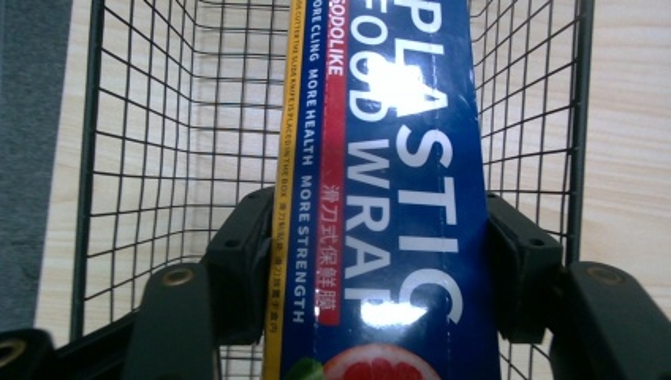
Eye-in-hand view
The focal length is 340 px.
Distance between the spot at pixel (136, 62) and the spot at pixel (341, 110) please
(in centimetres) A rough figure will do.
15 centimetres
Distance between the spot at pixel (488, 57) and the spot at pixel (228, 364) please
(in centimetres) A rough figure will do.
21 centimetres
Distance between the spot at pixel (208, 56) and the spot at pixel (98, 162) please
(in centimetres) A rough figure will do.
8 centimetres
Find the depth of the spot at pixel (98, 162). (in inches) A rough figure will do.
7 inches
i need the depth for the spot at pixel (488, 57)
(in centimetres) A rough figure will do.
18 centimetres
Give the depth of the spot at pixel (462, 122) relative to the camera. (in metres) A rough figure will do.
0.08 metres
